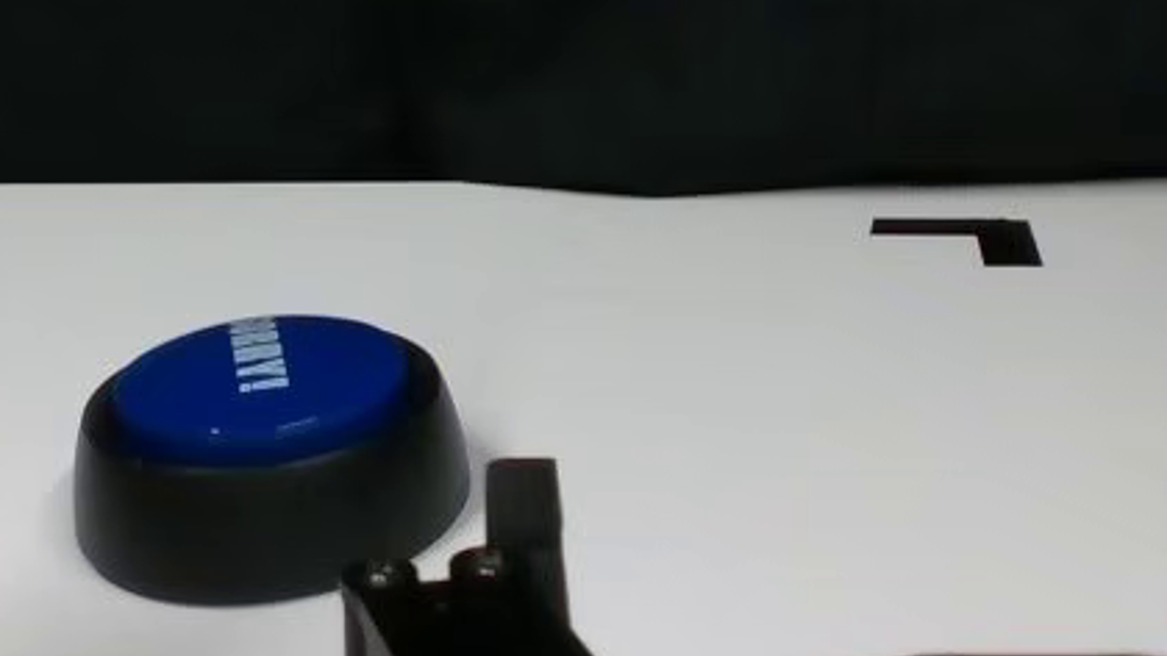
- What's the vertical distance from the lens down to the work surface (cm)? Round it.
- 18 cm
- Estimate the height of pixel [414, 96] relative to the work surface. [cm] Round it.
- 3 cm
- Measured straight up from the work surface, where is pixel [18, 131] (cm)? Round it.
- 2 cm
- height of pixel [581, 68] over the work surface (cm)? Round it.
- 4 cm
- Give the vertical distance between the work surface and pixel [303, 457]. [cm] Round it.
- 3 cm
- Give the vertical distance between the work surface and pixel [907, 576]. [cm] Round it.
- 0 cm
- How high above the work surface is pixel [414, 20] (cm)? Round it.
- 6 cm
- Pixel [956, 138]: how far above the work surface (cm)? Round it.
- 2 cm
